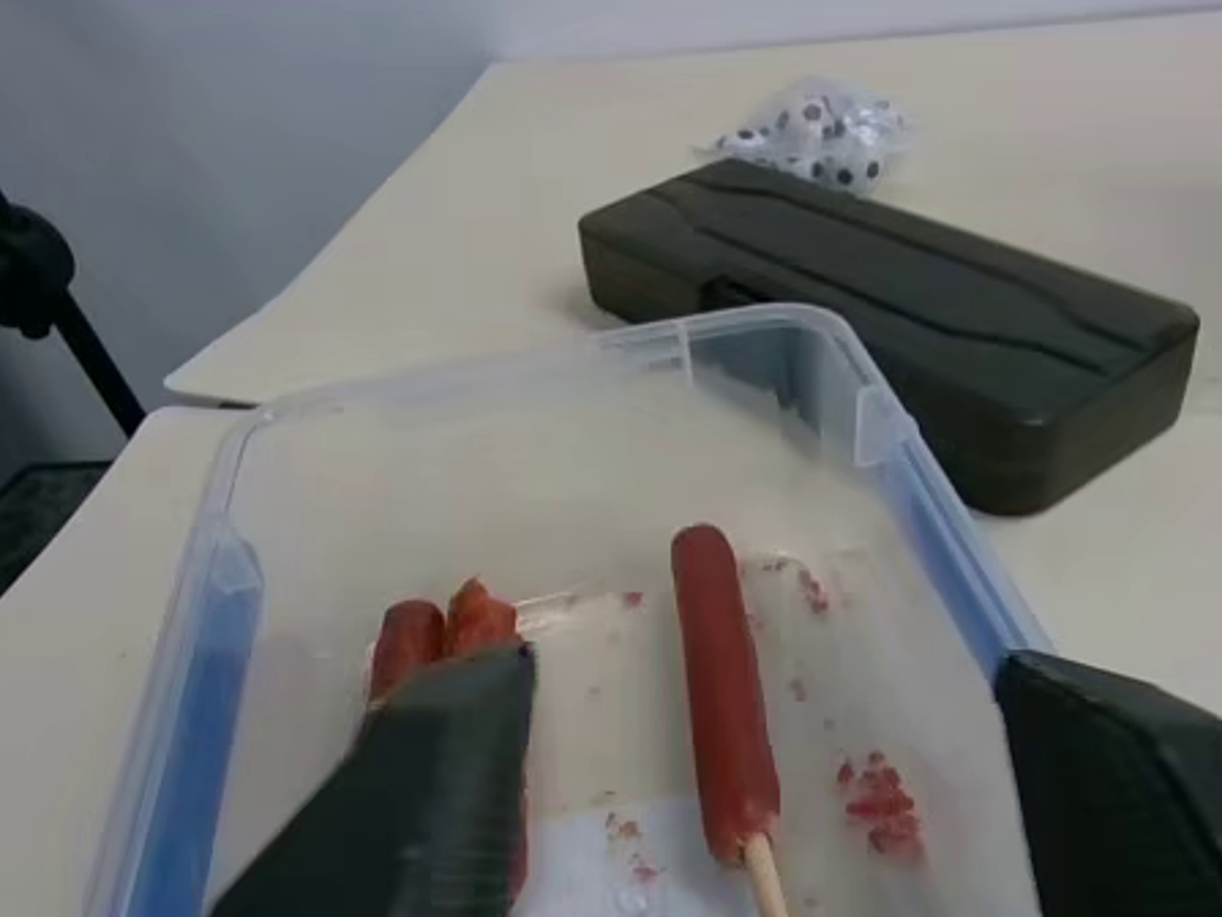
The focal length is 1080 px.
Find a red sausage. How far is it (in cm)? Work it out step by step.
Location: (732, 749)
Edge pixels: (688, 697), (760, 687)
Size in pixels = sqrt((760 - 688)**2 + (697 - 687)**2) = 73 px
Real size ~ 1.5 cm
Depth = focal length * real size / size in pixels = 1080 * 1.5 / 73 = 22.2 cm
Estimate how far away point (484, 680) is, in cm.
8.8
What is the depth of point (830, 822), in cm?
21.1
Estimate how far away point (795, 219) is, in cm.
37.5
